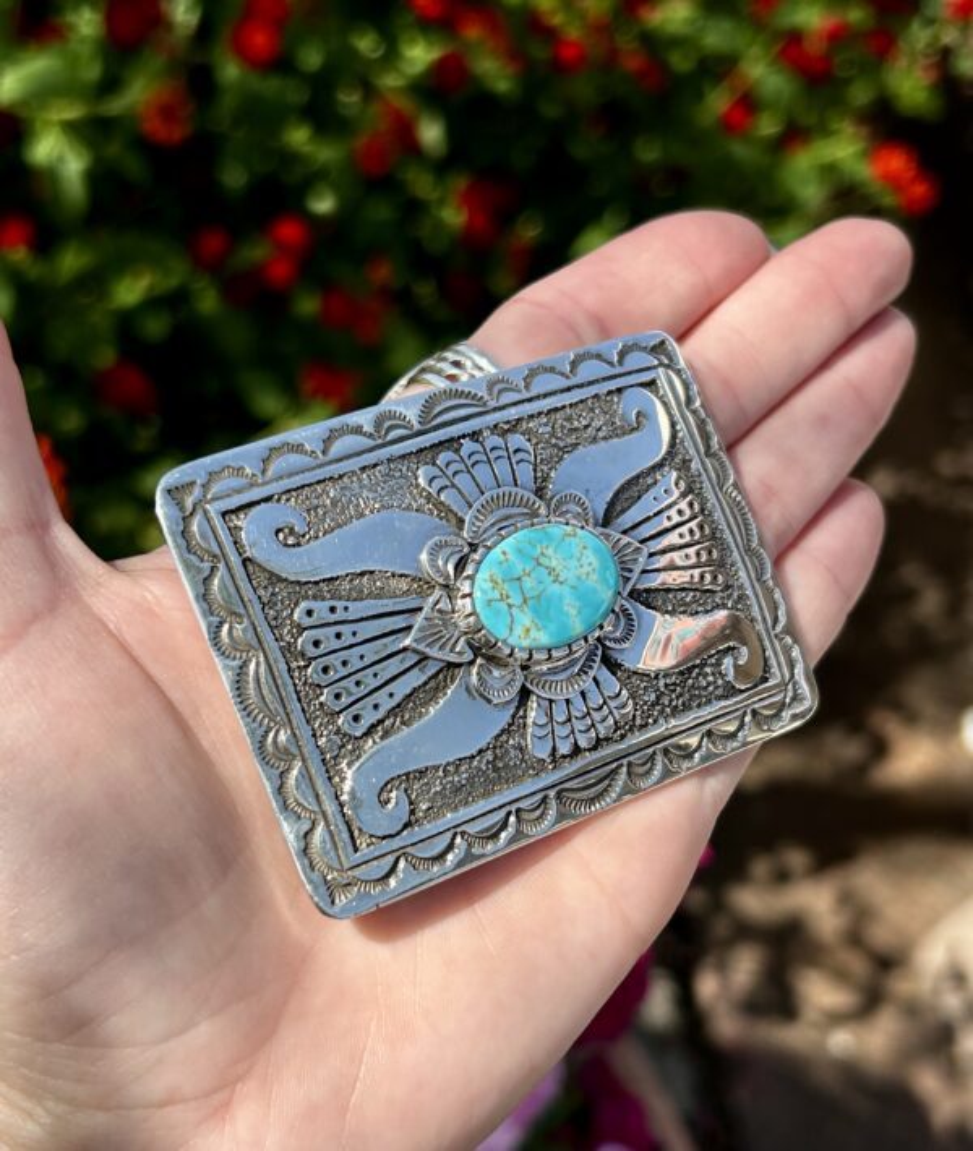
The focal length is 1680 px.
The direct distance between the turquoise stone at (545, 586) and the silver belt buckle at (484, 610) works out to 0.4 inches.
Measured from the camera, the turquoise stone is 9.1 inches away.
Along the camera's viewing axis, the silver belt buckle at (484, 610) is 8.9 inches out.
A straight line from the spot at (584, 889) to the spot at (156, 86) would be 5.8 inches long.
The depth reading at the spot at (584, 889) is 9.2 inches.
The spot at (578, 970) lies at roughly 9.0 inches from the camera.
